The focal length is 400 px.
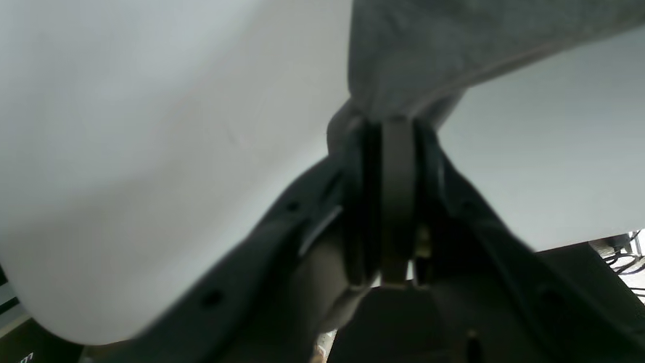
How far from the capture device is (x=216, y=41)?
0.227 meters

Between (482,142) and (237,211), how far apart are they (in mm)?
150

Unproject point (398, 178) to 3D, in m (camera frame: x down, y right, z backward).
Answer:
(-0.001, 0.018, -0.091)

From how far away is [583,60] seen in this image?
0.559ft

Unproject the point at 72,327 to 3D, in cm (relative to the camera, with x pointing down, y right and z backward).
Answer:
(10.2, -17.2, -31.0)

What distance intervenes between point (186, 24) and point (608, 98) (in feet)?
0.740

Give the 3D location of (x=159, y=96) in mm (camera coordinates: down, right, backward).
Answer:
(-50, -93, -248)

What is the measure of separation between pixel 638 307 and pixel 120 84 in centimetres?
67.6

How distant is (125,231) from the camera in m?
0.281

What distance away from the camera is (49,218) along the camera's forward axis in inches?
11.48

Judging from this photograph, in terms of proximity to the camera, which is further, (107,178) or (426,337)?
(426,337)

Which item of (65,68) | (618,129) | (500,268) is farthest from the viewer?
(65,68)

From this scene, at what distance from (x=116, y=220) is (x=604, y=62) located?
0.299 metres

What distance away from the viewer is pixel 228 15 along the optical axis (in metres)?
0.221

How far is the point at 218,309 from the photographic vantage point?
64 mm

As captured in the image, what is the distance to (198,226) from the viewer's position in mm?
263

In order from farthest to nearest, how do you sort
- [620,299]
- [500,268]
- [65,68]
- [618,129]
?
[620,299] > [65,68] > [618,129] > [500,268]

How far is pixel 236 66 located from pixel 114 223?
0.135 meters

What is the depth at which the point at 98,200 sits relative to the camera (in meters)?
0.280

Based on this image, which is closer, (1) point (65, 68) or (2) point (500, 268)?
(2) point (500, 268)

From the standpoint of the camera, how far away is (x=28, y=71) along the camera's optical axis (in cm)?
26.8

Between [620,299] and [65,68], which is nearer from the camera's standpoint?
[65,68]

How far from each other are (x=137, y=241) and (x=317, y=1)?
191 millimetres
